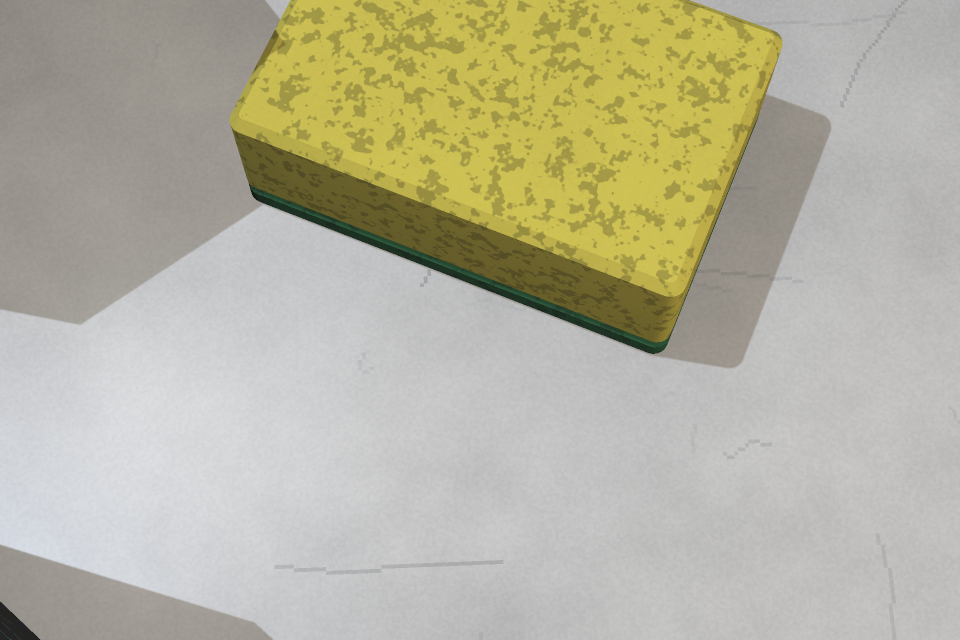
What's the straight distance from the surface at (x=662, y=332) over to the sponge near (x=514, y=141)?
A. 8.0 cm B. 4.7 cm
B
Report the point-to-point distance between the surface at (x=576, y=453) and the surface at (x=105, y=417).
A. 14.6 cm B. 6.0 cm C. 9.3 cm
C
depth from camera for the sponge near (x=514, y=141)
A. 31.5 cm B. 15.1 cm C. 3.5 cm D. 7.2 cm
A
